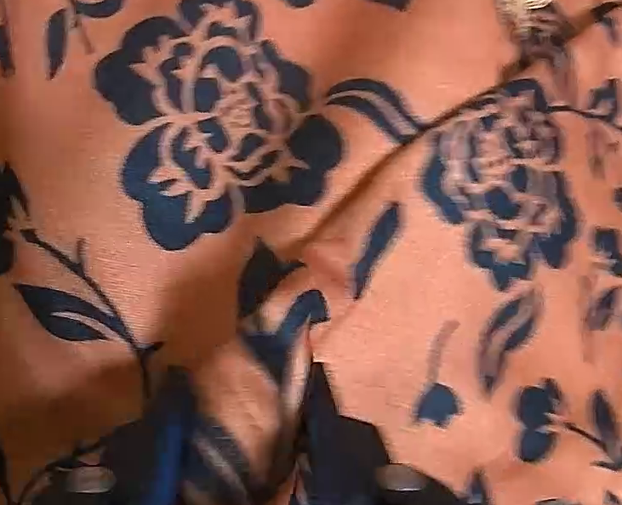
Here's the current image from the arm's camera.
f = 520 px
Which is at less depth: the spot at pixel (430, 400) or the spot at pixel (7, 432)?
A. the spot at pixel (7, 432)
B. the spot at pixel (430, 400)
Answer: A
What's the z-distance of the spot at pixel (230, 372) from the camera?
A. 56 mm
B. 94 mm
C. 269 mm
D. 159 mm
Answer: B
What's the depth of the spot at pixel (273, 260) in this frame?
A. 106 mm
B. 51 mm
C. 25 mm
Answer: A
